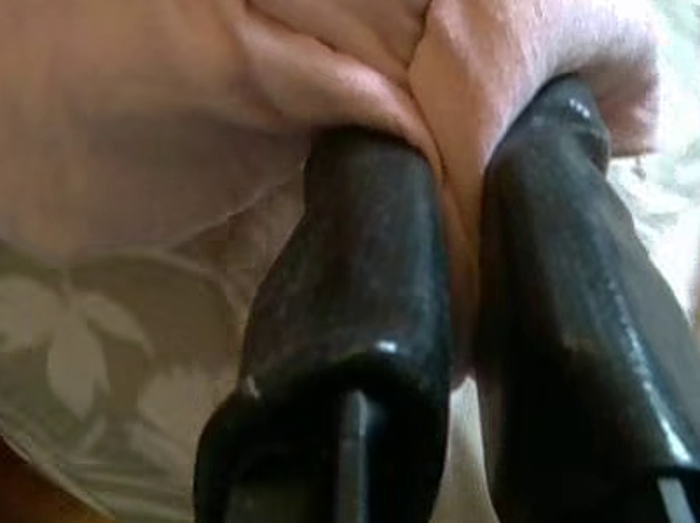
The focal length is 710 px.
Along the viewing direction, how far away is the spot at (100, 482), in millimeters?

362 millimeters.

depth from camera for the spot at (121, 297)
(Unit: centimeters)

29.1 centimeters.

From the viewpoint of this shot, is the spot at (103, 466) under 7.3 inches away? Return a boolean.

False

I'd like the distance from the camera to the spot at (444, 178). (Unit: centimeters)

6.8 centimeters.

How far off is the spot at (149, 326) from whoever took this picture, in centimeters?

28.9 centimeters.

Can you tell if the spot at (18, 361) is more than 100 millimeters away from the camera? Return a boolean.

True

